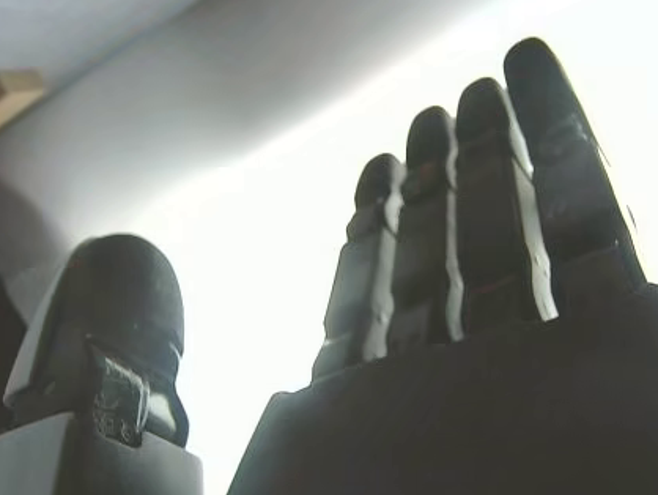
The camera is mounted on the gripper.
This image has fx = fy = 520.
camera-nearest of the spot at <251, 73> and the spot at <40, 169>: the spot at <251, 73>
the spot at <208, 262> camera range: 0.419m
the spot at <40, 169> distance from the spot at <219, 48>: 0.177m
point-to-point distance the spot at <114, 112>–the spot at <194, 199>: 0.082m
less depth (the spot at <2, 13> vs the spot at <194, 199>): the spot at <2, 13>
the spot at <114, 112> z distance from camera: 0.397m
